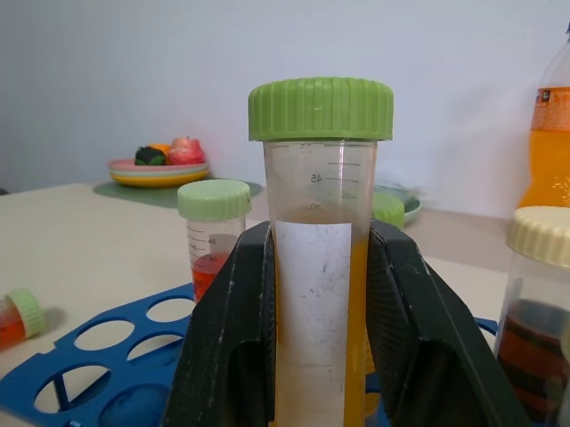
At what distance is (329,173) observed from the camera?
75mm

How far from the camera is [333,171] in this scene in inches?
2.94

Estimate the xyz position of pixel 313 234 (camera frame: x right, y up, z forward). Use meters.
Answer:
(0.007, -0.004, 0.077)

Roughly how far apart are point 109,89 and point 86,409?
2.960ft

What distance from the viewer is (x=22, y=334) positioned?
0.236m

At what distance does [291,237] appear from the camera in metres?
0.079

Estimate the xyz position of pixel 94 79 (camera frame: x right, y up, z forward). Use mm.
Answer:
(-476, 342, 882)

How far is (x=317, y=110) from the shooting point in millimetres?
71

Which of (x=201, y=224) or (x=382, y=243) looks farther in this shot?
(x=201, y=224)

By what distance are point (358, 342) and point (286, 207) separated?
38mm

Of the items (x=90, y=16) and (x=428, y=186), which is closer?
(x=428, y=186)

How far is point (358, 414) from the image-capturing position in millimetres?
91

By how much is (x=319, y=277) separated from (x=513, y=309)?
104 millimetres

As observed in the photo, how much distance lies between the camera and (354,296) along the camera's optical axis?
82 millimetres

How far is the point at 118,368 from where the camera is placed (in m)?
0.157

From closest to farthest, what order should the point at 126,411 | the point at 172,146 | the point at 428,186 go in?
the point at 126,411 → the point at 428,186 → the point at 172,146

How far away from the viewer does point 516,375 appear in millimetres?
139

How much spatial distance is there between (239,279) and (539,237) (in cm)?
11.0

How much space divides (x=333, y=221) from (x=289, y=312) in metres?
0.025

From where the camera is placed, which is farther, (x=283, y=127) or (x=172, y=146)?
(x=172, y=146)

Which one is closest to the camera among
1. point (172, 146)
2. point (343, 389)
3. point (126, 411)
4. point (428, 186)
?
point (343, 389)

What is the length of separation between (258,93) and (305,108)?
0.039 ft

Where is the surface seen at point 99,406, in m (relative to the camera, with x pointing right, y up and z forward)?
(-0.070, -0.074, 0.133)
